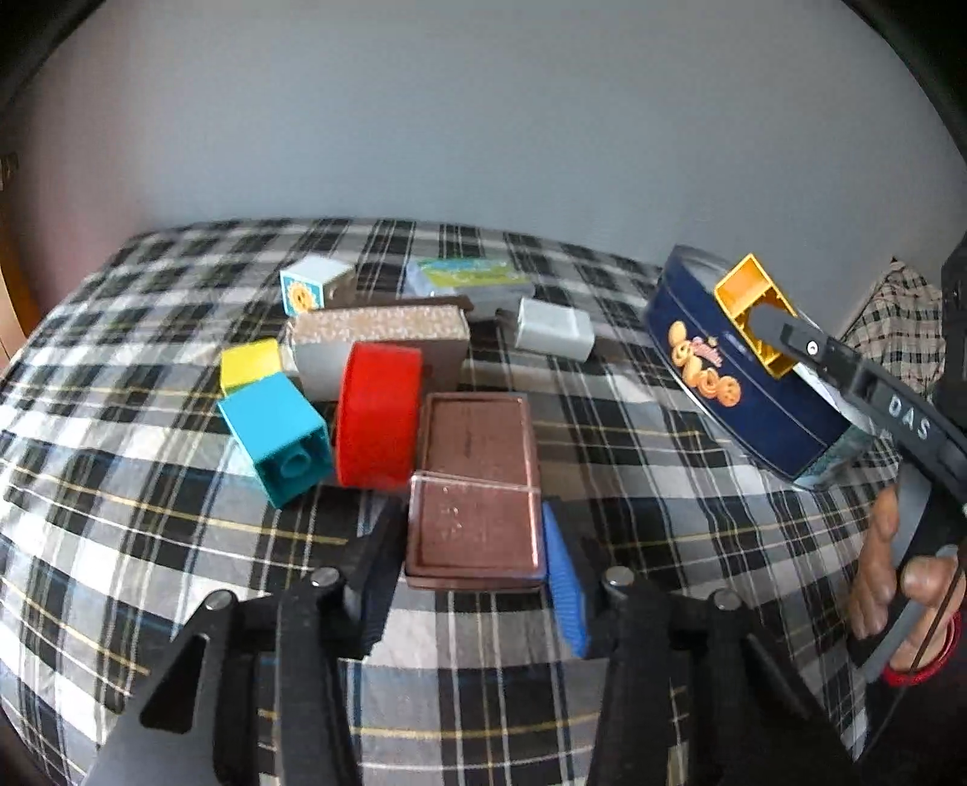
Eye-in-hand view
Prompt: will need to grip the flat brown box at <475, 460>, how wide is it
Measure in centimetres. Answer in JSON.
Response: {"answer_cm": 4.0}

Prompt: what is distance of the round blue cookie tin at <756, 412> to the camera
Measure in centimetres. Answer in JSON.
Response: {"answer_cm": 17.3}

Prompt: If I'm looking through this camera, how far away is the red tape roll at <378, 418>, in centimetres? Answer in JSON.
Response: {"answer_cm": 10.7}

